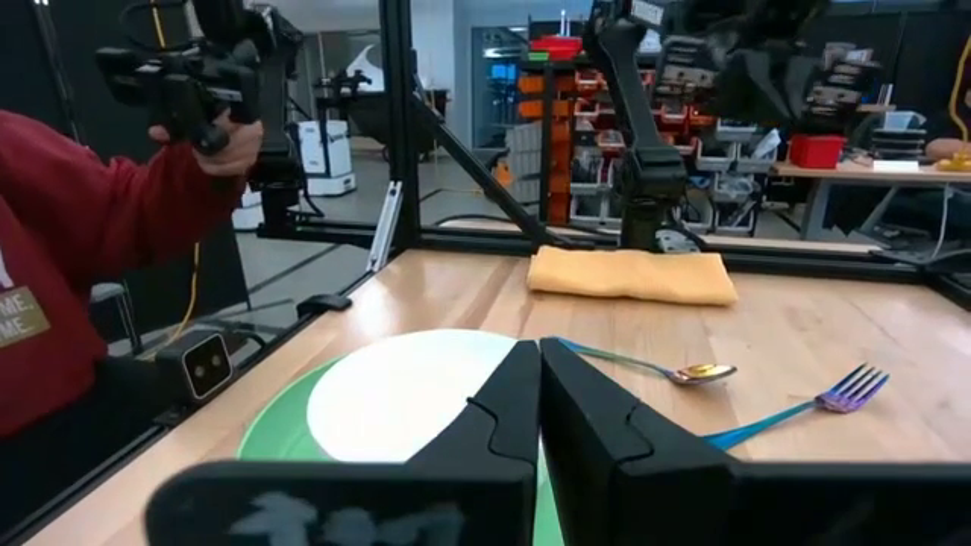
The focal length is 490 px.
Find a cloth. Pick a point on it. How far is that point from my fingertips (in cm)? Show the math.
Where the fingertips would meet: pixel (535, 359), depth ≈ 10.9 cm
Cloth: pixel (601, 273), depth ≈ 62.2 cm
Ahead = object depth − fingertip depth = 62.2 − 10.9 = 51.3 cm
Right of the fingertips ≈ 13.3 cm
Down from the fingertips ≈ -2.1 cm
Distance = √(ahead² + right² + down²) = √(51.3² + 13.3² + (-2.1)²) = 53.0 cm
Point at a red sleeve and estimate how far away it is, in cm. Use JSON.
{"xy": [119, 214], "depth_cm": 51.9}
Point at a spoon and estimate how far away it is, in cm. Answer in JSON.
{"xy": [700, 373], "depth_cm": 41.7}
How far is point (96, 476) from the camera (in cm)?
32.4
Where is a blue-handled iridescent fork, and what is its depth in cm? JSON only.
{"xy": [851, 393], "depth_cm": 40.1}
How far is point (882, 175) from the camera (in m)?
1.96
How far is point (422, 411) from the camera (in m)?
0.29
